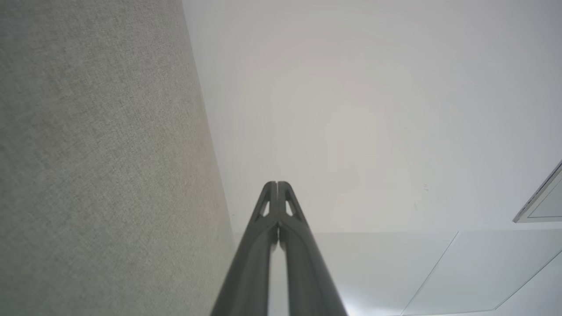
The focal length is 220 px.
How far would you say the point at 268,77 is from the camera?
0.53 m

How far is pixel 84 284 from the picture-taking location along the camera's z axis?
0.14 meters

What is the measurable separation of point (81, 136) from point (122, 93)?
55 mm

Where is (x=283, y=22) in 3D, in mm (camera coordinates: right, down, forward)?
(9, -280, 466)

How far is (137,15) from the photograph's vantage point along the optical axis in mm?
204

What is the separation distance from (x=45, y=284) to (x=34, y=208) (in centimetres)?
4.7

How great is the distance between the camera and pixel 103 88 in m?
0.17

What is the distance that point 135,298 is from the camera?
7.55 inches

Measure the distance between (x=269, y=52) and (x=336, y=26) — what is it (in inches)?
6.05

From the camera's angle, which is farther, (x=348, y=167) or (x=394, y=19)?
(x=348, y=167)

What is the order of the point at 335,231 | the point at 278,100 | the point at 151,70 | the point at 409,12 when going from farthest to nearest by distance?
the point at 335,231, the point at 278,100, the point at 409,12, the point at 151,70

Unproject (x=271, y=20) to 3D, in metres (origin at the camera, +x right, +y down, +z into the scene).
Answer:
(-0.017, -0.285, 0.466)

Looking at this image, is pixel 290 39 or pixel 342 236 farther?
pixel 342 236

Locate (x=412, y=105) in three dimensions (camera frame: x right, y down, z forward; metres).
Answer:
(0.316, -0.110, 0.511)

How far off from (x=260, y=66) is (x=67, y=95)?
429 mm

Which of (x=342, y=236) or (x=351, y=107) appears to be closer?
(x=351, y=107)

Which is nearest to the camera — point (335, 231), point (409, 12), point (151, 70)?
point (151, 70)

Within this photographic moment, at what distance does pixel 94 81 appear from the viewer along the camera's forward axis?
156 mm

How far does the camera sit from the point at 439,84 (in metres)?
0.49

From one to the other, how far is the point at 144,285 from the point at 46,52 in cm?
20.4

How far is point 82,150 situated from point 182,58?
0.20 meters

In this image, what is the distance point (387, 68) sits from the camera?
47.0cm

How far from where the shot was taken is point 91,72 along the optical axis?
0.502ft
